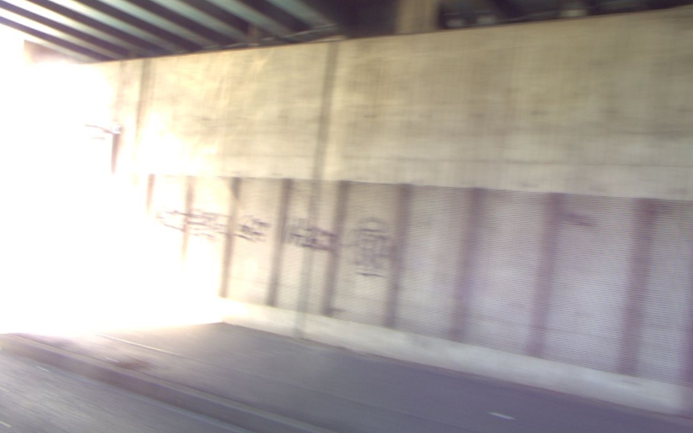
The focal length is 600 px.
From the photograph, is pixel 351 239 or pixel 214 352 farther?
pixel 351 239

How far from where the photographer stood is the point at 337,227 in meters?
9.16

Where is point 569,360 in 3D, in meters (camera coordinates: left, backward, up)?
(-2.74, -7.30, -1.70)

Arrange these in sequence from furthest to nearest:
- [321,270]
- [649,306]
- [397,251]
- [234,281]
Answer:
1. [234,281]
2. [321,270]
3. [397,251]
4. [649,306]

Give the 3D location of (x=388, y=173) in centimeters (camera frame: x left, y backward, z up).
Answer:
(-62, -890, 60)

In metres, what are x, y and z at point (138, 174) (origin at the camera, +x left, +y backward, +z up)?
(4.02, -11.72, 0.77)

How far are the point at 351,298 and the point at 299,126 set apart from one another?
2835 mm

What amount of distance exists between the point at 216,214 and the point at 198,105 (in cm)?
201

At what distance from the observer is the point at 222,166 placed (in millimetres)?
10574

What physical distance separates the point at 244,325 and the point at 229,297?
0.57 metres

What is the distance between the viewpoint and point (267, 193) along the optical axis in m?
10.0

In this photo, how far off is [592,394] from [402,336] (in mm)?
2578

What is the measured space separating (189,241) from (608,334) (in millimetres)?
7025

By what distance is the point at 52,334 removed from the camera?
298 inches

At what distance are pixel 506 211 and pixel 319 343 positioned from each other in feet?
11.1

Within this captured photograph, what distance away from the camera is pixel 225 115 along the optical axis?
10.7 meters

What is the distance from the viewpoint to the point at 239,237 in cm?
1016

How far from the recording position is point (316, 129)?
9626 millimetres

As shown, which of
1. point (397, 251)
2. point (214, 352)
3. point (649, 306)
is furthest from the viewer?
point (397, 251)

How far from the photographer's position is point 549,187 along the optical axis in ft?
25.3

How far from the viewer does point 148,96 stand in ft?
38.7

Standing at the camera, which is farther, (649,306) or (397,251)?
(397,251)
